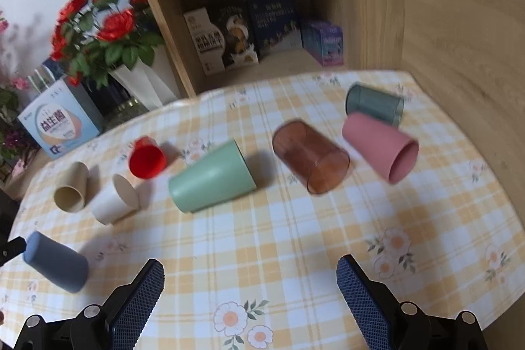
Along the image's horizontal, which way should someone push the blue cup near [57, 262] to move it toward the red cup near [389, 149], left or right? right
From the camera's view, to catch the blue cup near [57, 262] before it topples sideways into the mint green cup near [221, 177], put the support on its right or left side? right
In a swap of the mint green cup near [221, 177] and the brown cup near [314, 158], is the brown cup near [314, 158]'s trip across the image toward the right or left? left
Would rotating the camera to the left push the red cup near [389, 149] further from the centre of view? yes
